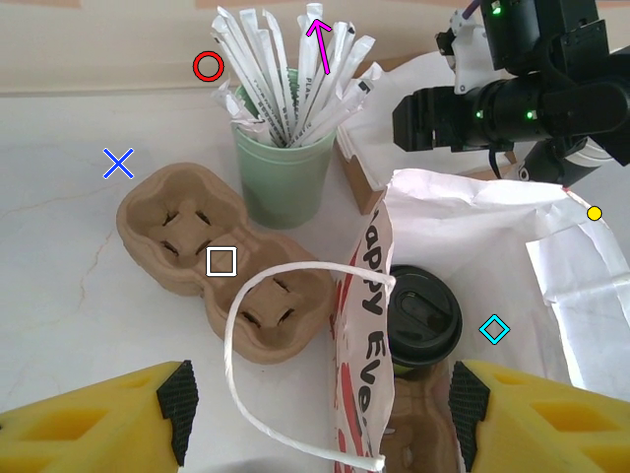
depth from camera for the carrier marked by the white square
350 millimeters.
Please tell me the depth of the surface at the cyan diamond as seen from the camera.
308 millimeters.
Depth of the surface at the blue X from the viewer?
502 millimeters.
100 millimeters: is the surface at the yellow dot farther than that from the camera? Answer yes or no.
Yes.
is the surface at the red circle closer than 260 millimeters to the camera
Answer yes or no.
No.
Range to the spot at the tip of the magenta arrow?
359 millimeters.
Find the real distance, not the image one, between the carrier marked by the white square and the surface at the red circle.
351 millimeters.
